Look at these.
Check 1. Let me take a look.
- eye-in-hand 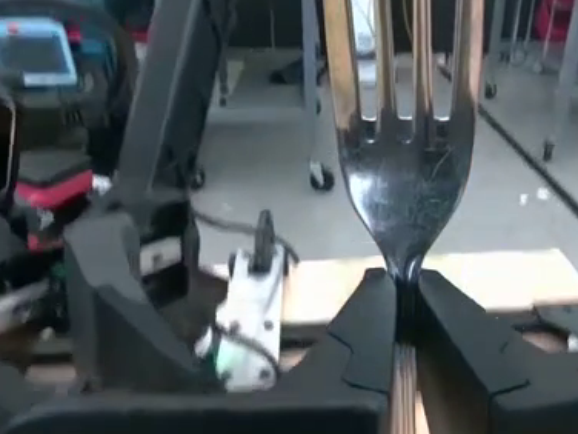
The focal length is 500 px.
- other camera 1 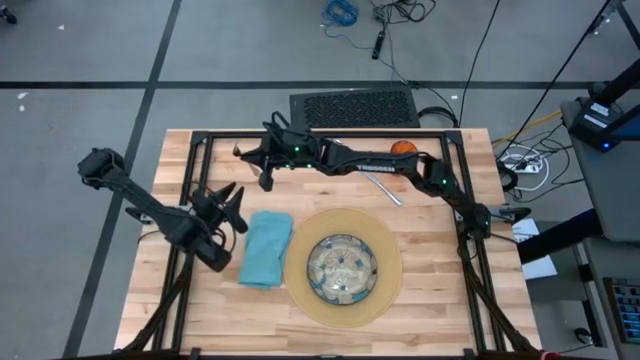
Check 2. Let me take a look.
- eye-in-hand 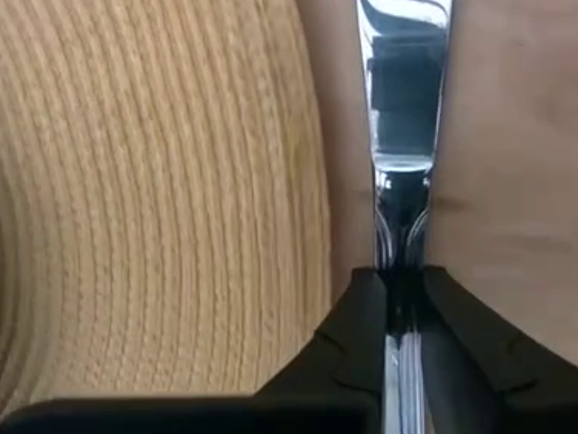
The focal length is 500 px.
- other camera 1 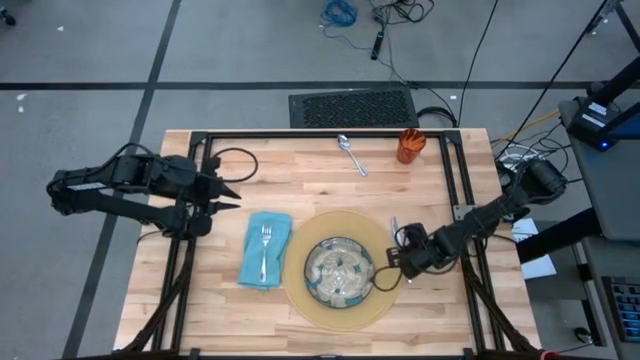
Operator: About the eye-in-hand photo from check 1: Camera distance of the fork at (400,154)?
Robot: Around 9.4cm
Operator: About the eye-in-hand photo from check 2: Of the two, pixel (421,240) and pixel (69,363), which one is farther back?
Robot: Pixel (69,363)
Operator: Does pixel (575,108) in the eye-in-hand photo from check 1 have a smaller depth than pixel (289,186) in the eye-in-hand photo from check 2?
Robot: No
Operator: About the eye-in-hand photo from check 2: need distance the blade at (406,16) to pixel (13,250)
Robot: Around 9.7cm
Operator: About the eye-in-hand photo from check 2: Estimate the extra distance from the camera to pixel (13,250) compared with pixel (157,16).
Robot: Around 2.1cm
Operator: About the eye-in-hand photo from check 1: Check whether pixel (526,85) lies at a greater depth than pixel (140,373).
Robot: Yes
